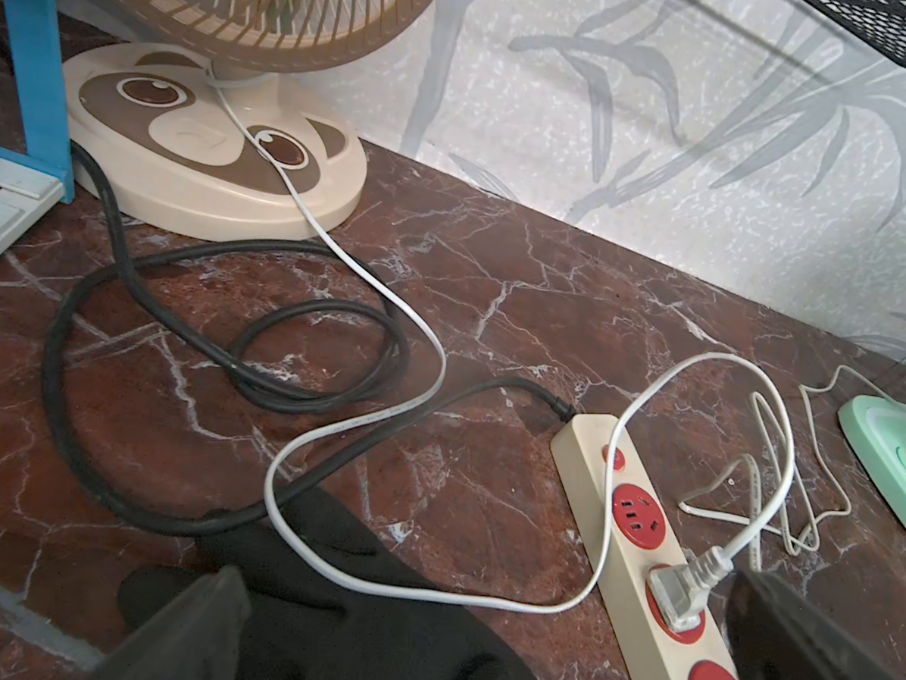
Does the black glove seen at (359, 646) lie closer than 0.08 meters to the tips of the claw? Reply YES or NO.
NO
